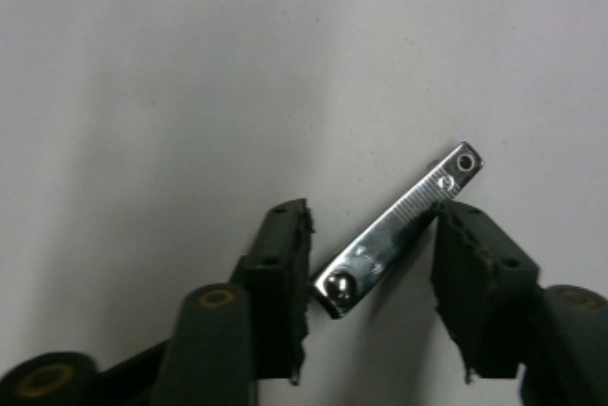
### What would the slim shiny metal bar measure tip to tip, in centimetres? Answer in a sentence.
Judging from the image, the slim shiny metal bar is about 5.8 centimeters long.

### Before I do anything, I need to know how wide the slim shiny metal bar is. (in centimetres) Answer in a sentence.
For the slim shiny metal bar, the width is 1.0 centimeters.

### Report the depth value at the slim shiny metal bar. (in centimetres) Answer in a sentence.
The scene depth at the slim shiny metal bar is 10.1 centimeters.

